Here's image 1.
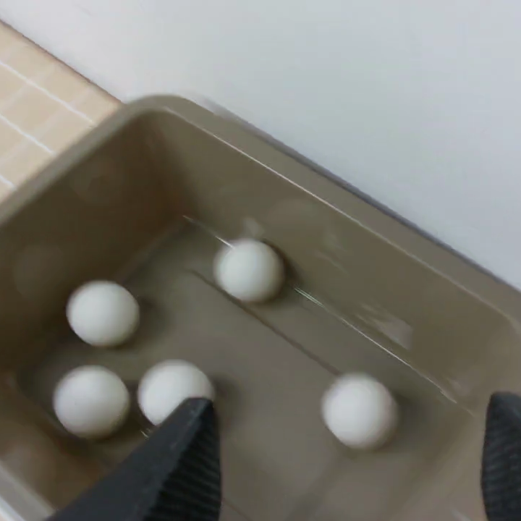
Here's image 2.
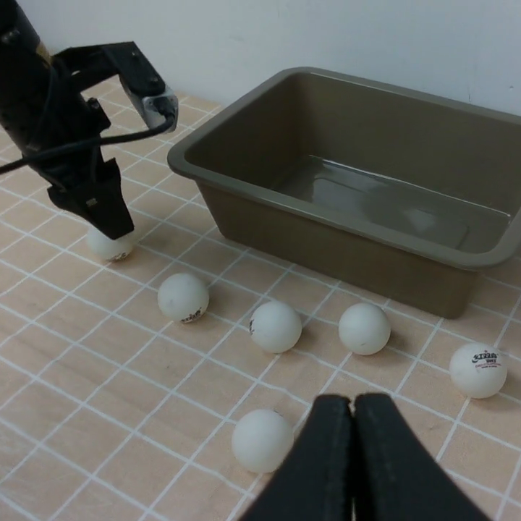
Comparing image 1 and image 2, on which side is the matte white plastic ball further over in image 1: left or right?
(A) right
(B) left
B
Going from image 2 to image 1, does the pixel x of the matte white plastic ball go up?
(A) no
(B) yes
A
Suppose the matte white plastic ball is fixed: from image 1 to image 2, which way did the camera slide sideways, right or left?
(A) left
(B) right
A
